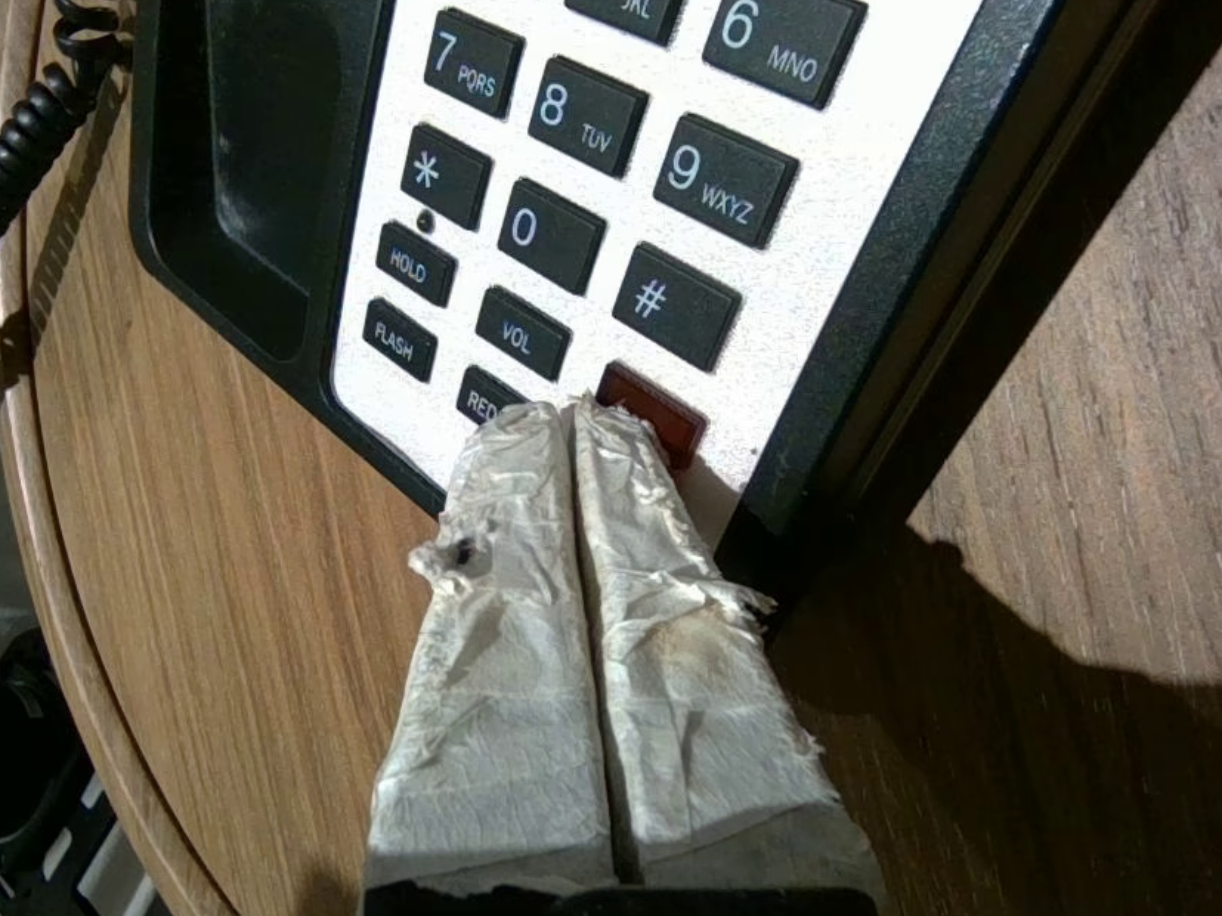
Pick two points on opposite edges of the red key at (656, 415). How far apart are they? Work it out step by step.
Actual size ≈ 1.6 cm
Opposite edges: (607, 366), (696, 454)
Size in the image = √((696 − 607)² + (454 − 366)²) = 125 px
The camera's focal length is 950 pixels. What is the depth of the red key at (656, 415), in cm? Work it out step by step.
Depth = focal length × actual size ÷ size in the image = 950 × 1.6 ÷ 125 = 12.2 cm
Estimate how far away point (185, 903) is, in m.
0.27
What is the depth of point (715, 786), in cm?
7.4
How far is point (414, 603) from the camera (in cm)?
20.2
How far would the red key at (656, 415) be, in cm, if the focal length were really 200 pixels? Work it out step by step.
Depth = focal length × actual size ÷ size in the image = 200 × 1.6 ÷ 125 = 2.6 cm
